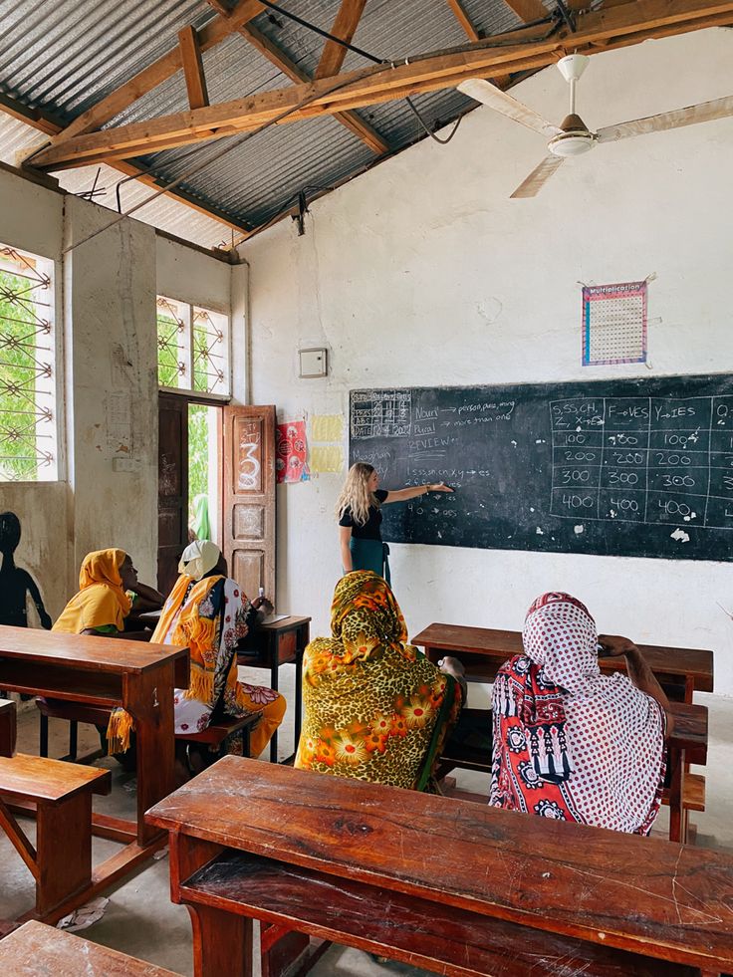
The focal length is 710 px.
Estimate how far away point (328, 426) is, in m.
5.578
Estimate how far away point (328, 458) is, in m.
5.574
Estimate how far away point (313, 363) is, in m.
5.547
